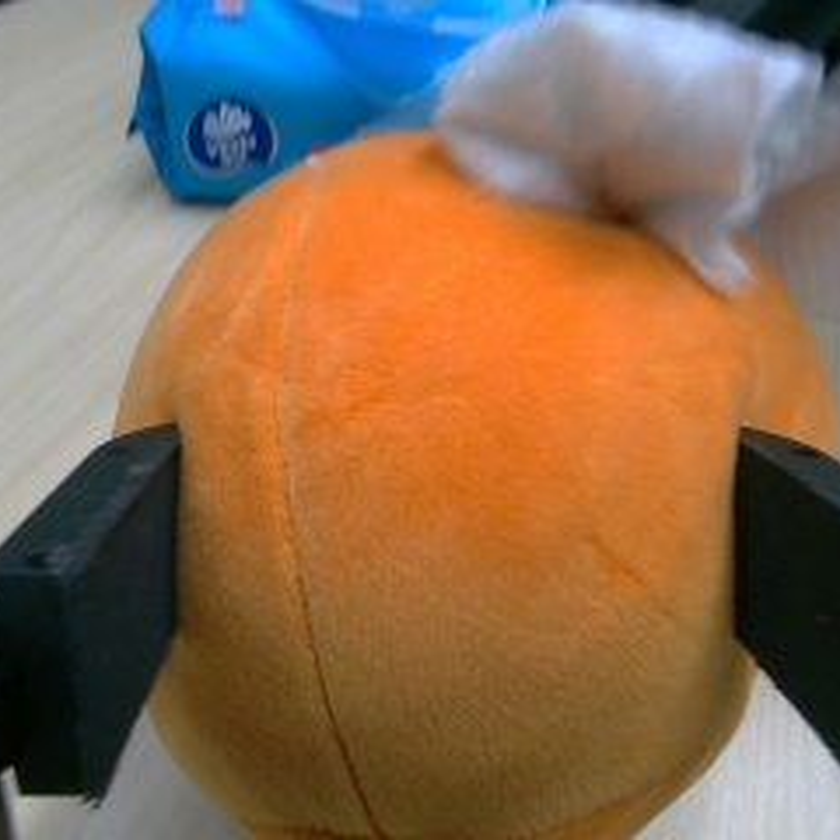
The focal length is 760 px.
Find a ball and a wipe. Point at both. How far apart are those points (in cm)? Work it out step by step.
Ball: at (463, 526), depth ≈ 7.6 cm
Wipe: at (638, 120), depth ≈ 9.6 cm
Difference in the image plane ≈ 5.4 cm
Depth difference = 9.6 - 7.6 = 2.0 cm
Total distance = sqrt(difference in the image plane^2 + depth difference^2) = sqrt(5.4^2 + 2.0^2) = 5.8 cm
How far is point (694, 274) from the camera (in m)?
0.105
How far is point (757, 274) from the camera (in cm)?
11.2
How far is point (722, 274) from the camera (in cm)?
10.6
